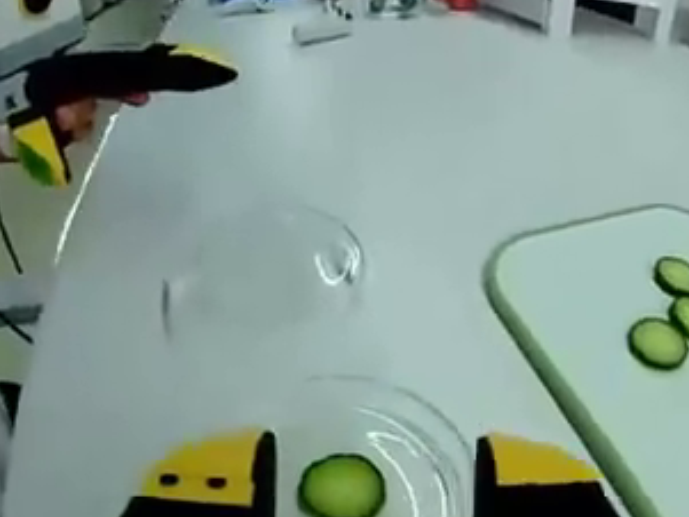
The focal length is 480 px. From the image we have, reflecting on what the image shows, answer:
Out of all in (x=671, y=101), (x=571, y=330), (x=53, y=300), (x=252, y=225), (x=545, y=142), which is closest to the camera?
(x=571, y=330)

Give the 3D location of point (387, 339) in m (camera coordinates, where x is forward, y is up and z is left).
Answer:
(0.229, -0.039, -0.020)

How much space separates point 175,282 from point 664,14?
1.142m

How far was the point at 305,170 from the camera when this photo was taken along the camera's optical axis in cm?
36.1

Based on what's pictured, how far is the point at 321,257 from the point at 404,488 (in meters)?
0.146

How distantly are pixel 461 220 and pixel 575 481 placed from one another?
0.230 m

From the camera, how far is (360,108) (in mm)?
463

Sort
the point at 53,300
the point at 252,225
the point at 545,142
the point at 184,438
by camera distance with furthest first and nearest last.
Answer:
the point at 545,142
the point at 252,225
the point at 53,300
the point at 184,438

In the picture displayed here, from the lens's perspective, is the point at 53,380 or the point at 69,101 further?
the point at 69,101

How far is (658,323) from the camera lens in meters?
0.208

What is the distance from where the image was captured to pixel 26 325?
0.393 meters

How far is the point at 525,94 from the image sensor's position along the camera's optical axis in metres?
0.502

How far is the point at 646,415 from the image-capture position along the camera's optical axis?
0.173 meters

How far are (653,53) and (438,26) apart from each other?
1.454ft

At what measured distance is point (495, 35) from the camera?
0.751m

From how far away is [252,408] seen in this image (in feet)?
0.651

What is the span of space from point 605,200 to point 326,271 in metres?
0.215

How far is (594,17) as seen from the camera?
105.5 cm

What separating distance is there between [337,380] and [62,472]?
0.429 feet

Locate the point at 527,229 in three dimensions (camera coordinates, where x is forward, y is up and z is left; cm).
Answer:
(29.5, 1.7, -11.7)

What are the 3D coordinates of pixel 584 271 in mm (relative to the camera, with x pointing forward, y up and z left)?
(252, -10, -136)

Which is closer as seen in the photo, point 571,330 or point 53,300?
point 571,330

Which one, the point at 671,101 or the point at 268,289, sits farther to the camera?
the point at 671,101
